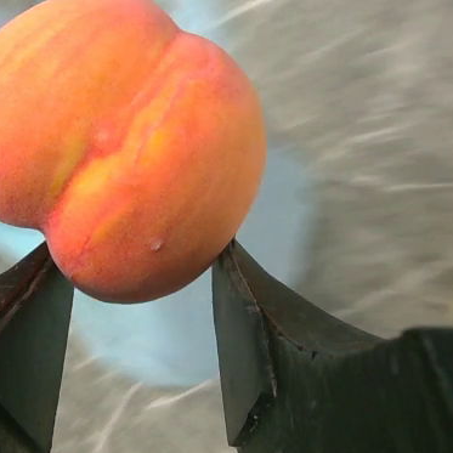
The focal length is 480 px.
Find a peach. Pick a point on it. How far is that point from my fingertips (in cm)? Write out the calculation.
Where the fingertips would meet: at (143, 241), depth ≈ 14.9 cm
Peach: at (106, 129), depth ≈ 10.0 cm
Forward = object depth - fingertip depth = 10.0 - 14.9 = -4.9 cm
Right of the fingertips ≈ -0.6 cm
Down from the fingertips ≈ -3.0 cm
Straight-line distance = √(forward² + right² + down²) = √((-4.9)² + (-0.6)² + (-3.0)²) = 5.8 cm
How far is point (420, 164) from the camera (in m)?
0.344
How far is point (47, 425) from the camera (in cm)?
11.1
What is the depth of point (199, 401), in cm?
35.9
